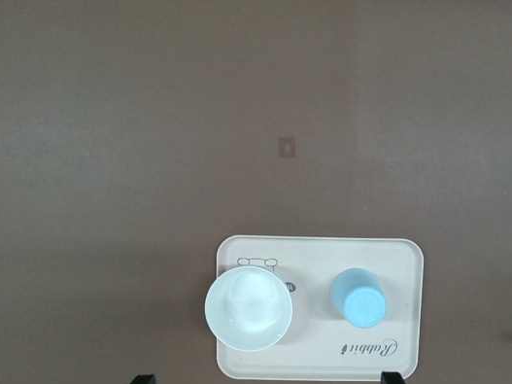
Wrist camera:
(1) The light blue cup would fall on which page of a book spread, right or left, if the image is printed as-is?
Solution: Right.
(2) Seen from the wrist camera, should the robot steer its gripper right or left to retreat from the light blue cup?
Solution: Left.
